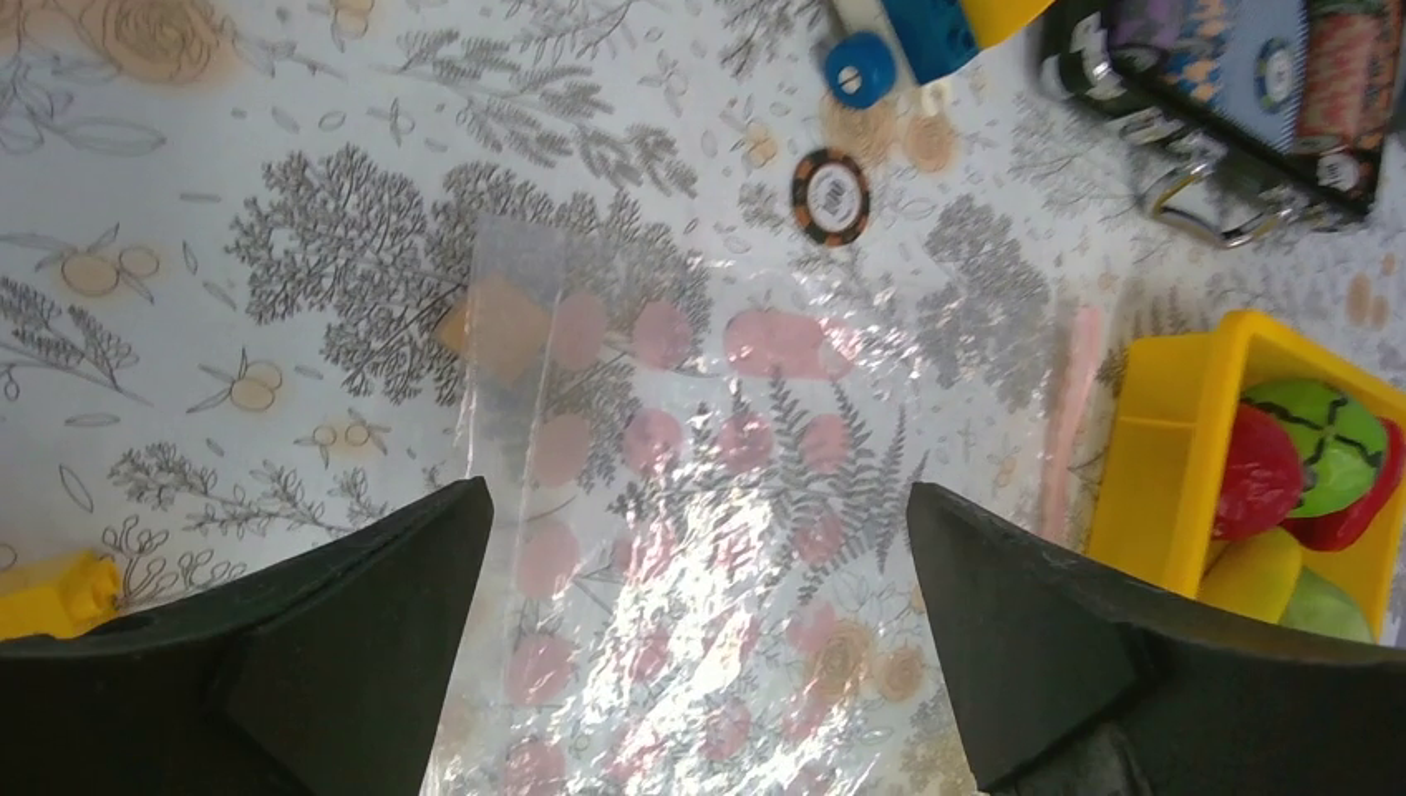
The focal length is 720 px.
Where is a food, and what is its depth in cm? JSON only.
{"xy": [1330, 423], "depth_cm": 38.1}
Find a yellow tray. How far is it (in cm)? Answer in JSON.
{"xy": [1192, 372], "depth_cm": 36.4}
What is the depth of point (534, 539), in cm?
25.0
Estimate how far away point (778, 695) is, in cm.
30.8
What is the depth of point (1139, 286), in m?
0.405
